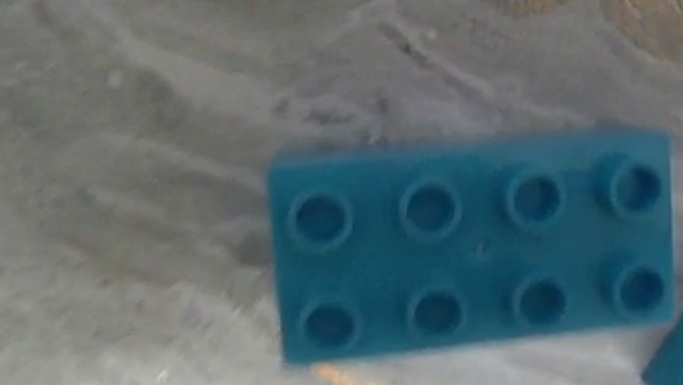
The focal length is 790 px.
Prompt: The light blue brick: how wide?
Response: 0.032 m

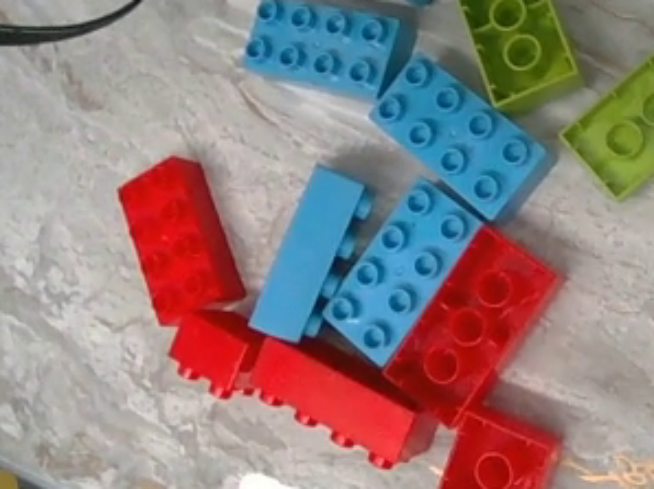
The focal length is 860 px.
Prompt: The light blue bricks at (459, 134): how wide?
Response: 0.031 m

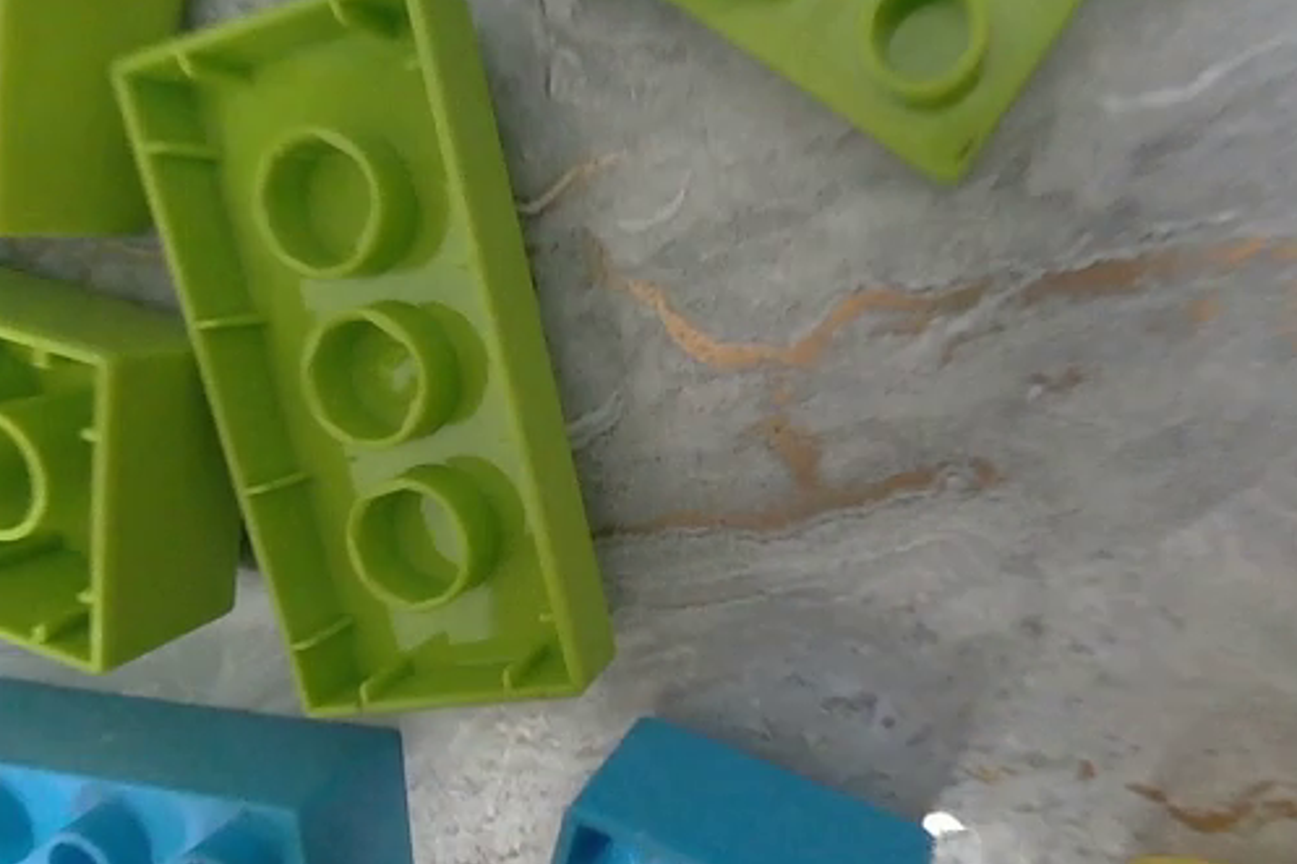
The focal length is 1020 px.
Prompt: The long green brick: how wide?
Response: 0.033 m

